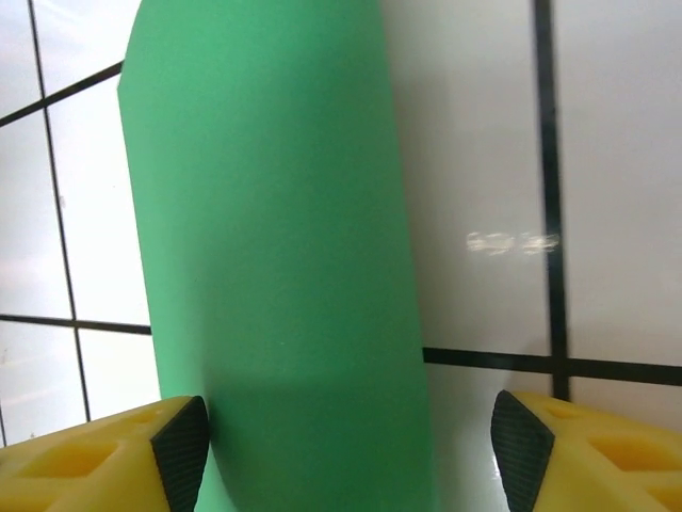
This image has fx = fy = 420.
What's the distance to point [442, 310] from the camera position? About 10 cm.
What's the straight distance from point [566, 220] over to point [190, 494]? About 10 cm.
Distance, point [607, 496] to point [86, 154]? About 20 cm.
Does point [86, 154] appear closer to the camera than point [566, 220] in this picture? No.
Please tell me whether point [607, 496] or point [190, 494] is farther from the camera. Point [190, 494].
